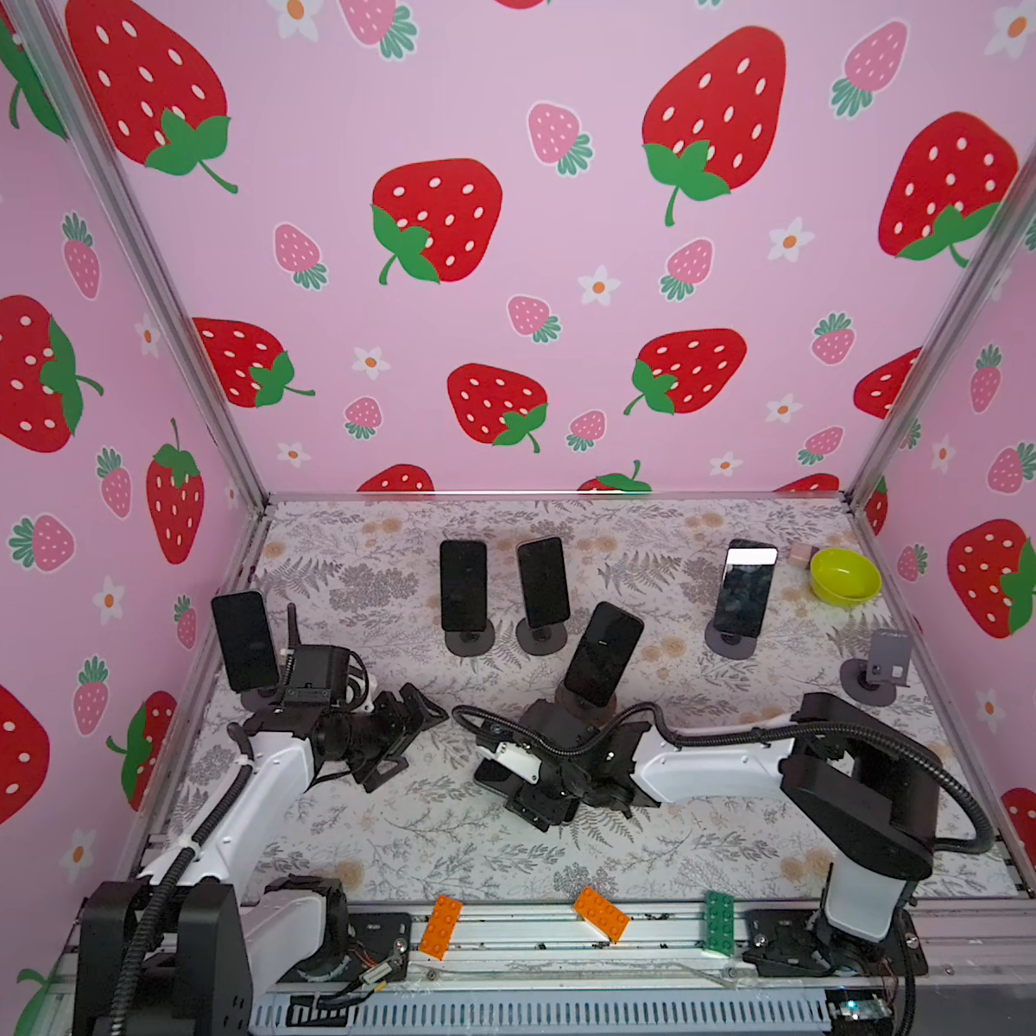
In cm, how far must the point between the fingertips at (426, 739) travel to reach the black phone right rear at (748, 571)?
53.5
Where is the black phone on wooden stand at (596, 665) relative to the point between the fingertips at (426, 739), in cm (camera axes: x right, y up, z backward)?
24.8, 7.1, -17.0
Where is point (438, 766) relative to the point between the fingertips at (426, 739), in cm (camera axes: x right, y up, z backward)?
0.9, -5.2, -4.8
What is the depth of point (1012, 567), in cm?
87.4
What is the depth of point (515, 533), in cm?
118.3
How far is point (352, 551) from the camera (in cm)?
115.5
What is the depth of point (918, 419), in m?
1.095
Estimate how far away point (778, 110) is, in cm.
78.1
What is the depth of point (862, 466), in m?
1.217
